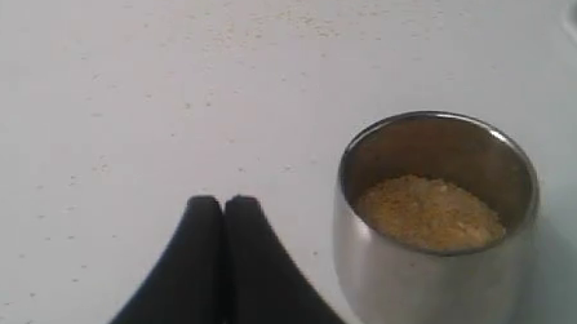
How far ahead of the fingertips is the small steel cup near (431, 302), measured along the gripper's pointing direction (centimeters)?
The small steel cup is 8.0 cm ahead.
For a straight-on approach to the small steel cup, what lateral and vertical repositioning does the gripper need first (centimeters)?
Move 7.4 cm right and 8.1 cm down.
